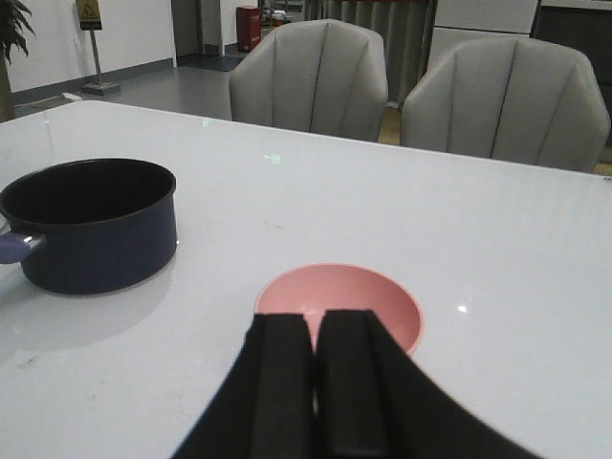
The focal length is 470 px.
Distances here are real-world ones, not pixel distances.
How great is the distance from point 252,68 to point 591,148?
0.92 meters

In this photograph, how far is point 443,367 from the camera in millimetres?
403

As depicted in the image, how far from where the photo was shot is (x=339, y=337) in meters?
0.10

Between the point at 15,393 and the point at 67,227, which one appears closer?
the point at 15,393

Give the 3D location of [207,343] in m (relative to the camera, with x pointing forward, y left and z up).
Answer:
(0.419, 0.085, -0.111)

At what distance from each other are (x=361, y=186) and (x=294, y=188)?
10.8 centimetres

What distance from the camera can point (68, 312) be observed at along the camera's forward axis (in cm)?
45.0

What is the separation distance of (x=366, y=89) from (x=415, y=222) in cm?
75.8

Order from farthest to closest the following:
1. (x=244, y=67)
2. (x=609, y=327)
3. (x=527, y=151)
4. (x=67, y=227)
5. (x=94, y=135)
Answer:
(x=244, y=67) > (x=527, y=151) > (x=94, y=135) > (x=609, y=327) > (x=67, y=227)

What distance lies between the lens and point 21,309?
1.479 feet

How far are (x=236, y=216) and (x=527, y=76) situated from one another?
945mm

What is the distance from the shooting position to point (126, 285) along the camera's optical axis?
47.9 cm

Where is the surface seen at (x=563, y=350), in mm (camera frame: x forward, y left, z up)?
(428, -235, -119)

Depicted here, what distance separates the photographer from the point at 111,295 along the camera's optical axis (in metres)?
0.47

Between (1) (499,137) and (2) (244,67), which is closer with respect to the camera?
(1) (499,137)

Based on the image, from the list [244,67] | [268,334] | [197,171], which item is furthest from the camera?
[244,67]

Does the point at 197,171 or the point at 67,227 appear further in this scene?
the point at 197,171

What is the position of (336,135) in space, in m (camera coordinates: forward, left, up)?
(1.427, -0.099, 0.252)

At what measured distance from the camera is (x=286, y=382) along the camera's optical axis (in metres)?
0.08

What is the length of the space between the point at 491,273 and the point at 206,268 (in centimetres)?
32.1

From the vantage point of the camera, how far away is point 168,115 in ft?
3.44

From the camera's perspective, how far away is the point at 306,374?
86 millimetres

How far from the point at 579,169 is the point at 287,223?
836 millimetres
